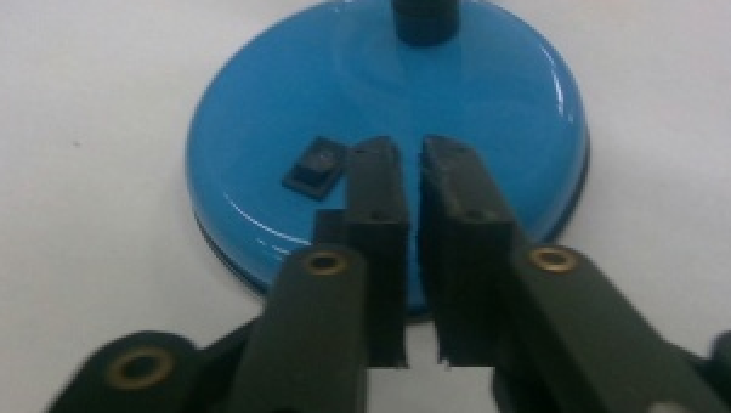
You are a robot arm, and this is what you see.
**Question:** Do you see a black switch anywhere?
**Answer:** yes

